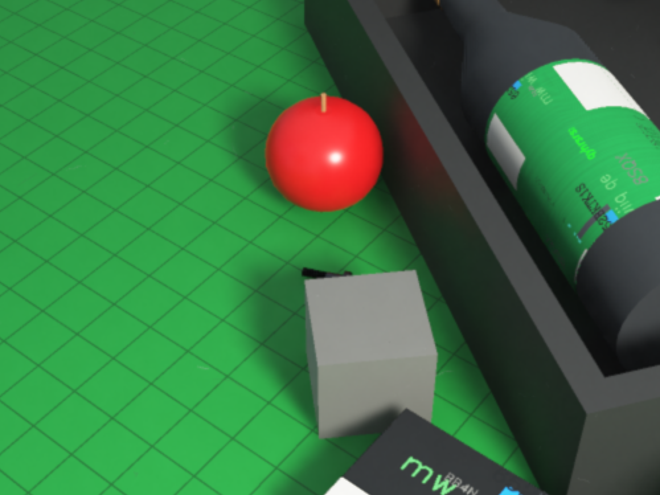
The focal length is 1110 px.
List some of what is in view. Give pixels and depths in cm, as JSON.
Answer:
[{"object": "block", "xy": [368, 351], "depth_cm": 47.0}, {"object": "bottle", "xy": [603, 185], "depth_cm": 51.2}]

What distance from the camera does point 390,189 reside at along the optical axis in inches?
24.31

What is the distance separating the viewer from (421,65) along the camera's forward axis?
704 millimetres

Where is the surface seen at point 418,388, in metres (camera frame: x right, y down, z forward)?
(0.038, 0.061, 0.483)

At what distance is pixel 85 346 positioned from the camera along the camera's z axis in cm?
53.9

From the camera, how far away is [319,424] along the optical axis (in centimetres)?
49.2

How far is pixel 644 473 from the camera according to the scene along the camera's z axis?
1.501ft

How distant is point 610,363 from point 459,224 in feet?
0.318

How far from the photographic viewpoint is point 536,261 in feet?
1.892

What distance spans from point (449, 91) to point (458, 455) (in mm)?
288

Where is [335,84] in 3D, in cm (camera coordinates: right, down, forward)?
(0.3, -10.2, 69.4)

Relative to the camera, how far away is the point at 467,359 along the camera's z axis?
20.99 inches

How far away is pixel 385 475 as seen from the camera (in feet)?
1.483
